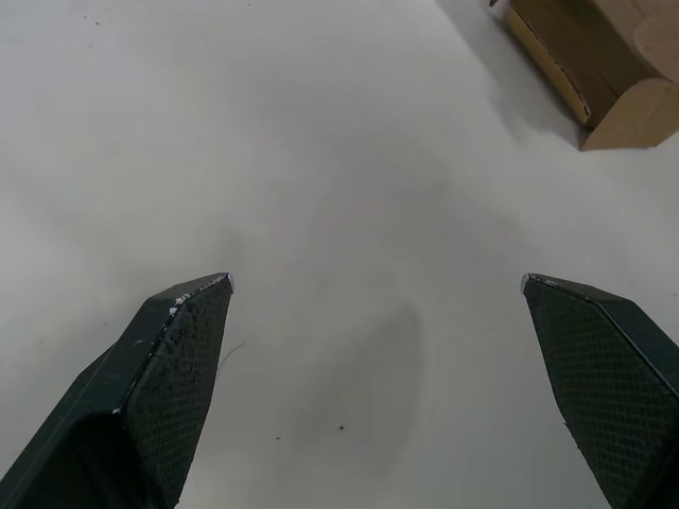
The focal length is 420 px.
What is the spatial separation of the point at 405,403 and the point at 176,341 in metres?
0.072

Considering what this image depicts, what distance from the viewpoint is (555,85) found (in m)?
0.185

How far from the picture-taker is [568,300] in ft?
0.270

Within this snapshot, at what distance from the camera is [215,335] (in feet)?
0.291

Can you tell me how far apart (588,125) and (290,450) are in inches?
6.68

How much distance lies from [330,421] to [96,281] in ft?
0.245

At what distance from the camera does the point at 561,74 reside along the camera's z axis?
0.586 ft

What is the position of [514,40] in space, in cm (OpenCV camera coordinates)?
(8.4, -10.2, 20.0)

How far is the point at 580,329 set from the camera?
0.254ft

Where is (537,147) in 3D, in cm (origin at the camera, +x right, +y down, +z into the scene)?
(8.2, -4.3, 17.2)

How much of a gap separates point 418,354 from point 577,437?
51 mm

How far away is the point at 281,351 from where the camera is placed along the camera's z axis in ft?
0.381

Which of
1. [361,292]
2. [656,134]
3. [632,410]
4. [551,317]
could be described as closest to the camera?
[632,410]

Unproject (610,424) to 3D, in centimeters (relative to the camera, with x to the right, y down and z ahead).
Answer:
(4.4, 2.8, 6.8)

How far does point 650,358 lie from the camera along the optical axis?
0.198 ft

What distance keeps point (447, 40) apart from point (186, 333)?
0.580ft

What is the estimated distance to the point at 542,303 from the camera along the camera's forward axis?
3.70 inches

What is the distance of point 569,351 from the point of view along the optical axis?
3.22 inches

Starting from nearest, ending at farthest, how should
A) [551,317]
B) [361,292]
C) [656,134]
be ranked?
[551,317] → [361,292] → [656,134]

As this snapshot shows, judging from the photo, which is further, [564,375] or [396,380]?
[396,380]

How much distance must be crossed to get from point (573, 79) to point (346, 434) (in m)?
0.167

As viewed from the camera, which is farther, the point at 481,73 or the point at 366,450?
the point at 481,73

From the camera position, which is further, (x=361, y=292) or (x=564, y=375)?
(x=361, y=292)
